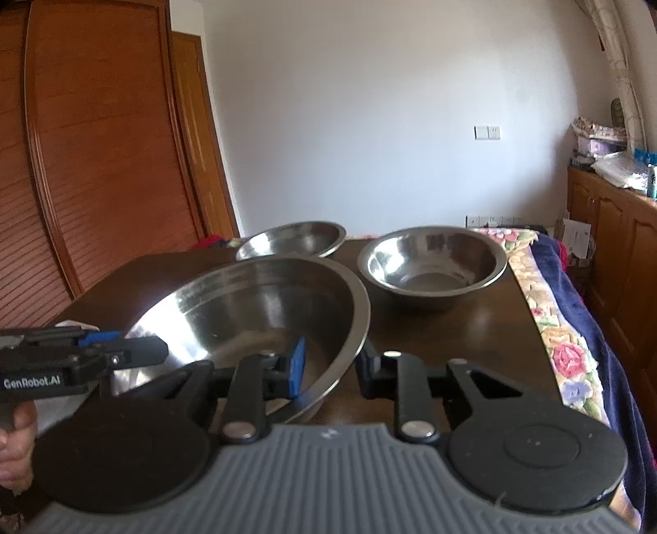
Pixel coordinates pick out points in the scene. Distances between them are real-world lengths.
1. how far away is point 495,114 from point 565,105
0.50 meters
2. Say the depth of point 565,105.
1.22 meters
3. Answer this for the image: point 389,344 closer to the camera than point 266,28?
yes
